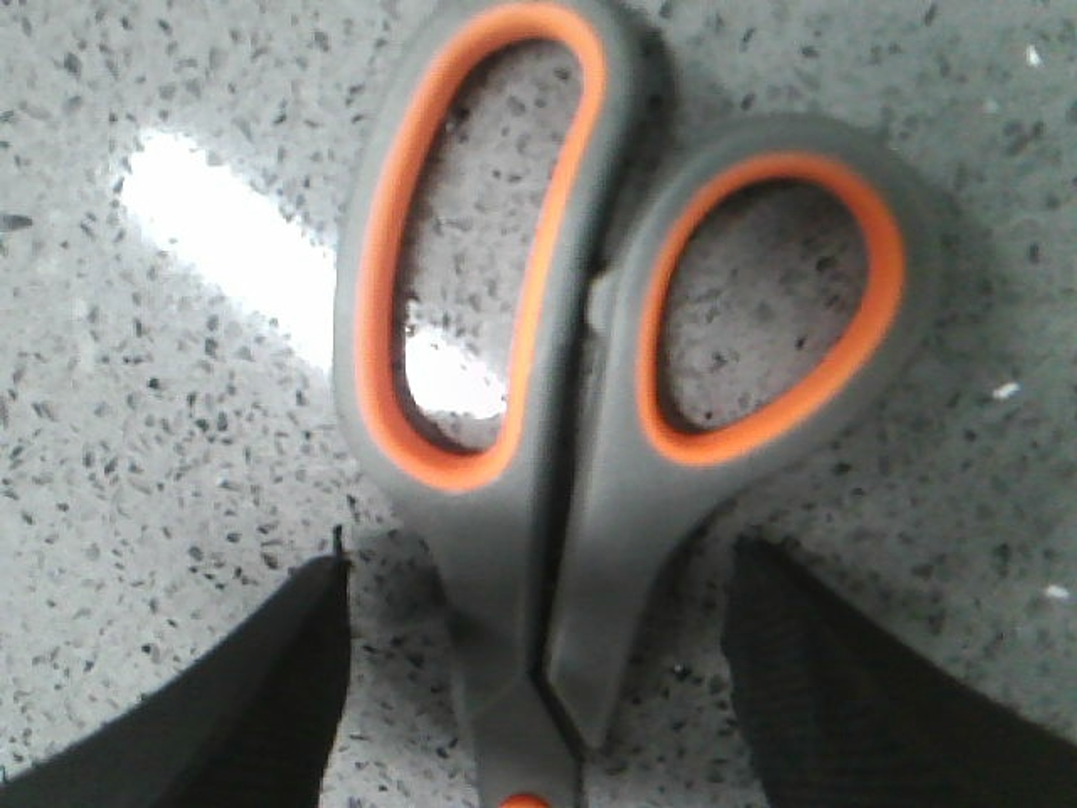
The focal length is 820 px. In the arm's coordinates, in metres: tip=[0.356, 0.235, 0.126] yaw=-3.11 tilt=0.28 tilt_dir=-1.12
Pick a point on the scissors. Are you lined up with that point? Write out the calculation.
Scissors: at (551, 539)
Going straight down, the gripper lands at: (550, 605)
Error right in the image: about 0.000 m
Error up in the image: about 0.009 m
Image right, in the arm's axes = (cos(yaw), sin(yaw)) = (cos(-3.11), sin(-3.11)) = (-1.000, -0.032)
Image up, in the arm's axes = (-sin(yaw), cos(yaw)) = (0.032, -1.000)
Move = error right * image right + error up * image up = 0.000 * (-1.000, -0.032) + 0.009 * (0.032, -1.000) = (0.000, -0.009) m
New position = tip + move = (0.356, 0.235) + (0.000, -0.009) = (0.356, 0.226) m
Length of the move = sqrt(0.000^2 + (-0.009)^2) = 0.009 m
Lined up (within 0.02 m)? 0.009 < 0.02, so yes
